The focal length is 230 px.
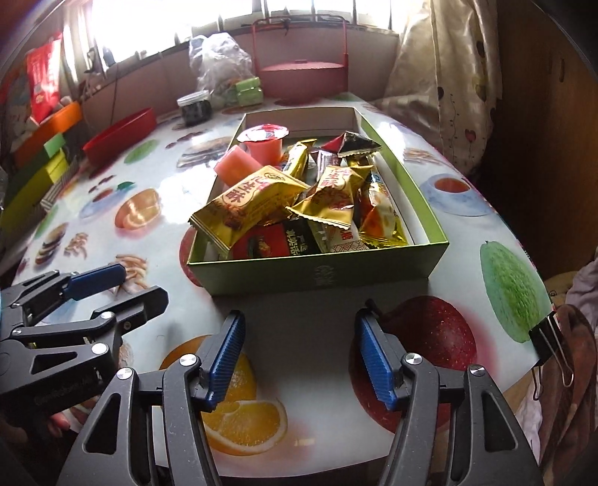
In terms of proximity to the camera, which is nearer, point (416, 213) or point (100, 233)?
point (416, 213)

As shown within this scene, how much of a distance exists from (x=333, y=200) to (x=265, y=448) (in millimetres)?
144

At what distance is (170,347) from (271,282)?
0.257ft

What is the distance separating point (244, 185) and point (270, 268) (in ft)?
0.184

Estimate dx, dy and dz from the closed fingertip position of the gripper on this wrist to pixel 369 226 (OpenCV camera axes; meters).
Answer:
(0.044, -0.054, 0.012)

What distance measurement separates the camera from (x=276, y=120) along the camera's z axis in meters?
0.268

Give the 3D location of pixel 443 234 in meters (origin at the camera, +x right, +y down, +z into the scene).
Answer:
(0.083, -0.011, 0.113)

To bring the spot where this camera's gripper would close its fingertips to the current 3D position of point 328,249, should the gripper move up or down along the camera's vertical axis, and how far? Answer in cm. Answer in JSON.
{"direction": "up", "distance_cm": 3.9}

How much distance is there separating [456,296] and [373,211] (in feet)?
0.267

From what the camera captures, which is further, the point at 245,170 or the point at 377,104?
the point at 377,104

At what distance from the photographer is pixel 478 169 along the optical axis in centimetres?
51.2

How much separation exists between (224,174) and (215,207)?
0.151 ft

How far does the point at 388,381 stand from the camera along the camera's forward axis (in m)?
0.068

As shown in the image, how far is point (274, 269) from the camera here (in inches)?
4.68

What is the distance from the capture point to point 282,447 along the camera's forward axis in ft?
0.276

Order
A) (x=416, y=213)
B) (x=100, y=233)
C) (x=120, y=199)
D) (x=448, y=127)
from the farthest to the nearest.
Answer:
1. (x=448, y=127)
2. (x=120, y=199)
3. (x=100, y=233)
4. (x=416, y=213)

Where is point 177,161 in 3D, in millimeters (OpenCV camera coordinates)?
(-170, -130, 272)

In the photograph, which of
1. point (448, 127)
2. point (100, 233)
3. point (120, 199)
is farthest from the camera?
point (448, 127)

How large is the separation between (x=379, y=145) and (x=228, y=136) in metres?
0.236

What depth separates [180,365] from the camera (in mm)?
71

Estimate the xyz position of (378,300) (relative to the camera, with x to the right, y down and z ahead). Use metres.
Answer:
(0.049, 0.028, 0.132)

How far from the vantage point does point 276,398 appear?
3.99 inches

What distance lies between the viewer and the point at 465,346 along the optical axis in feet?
0.341

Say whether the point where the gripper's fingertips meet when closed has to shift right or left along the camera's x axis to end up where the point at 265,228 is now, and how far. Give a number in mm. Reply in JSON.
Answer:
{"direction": "left", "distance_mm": 22}

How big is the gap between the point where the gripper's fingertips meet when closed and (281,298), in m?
0.017

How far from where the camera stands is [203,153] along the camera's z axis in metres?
0.274

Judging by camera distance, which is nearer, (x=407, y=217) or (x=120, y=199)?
(x=407, y=217)
